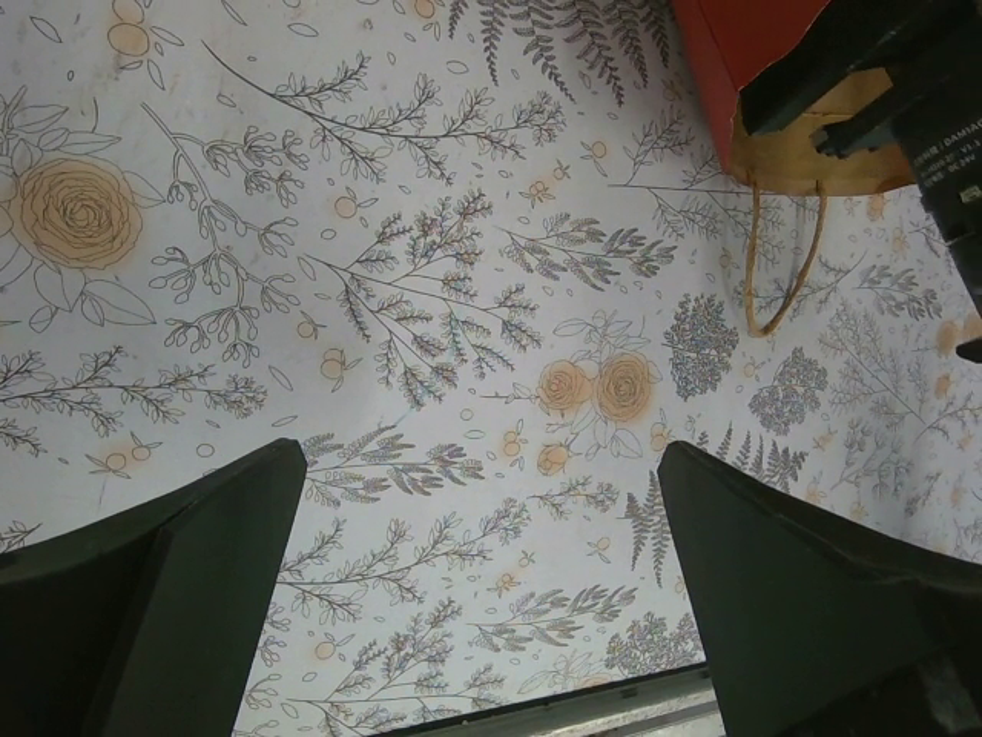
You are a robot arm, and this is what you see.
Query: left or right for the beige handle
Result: Right
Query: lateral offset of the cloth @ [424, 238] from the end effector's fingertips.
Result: 0.028 meters left
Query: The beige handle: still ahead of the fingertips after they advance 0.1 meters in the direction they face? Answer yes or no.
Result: Yes
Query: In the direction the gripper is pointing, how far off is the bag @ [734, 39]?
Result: 0.149 meters
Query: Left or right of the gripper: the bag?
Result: Right
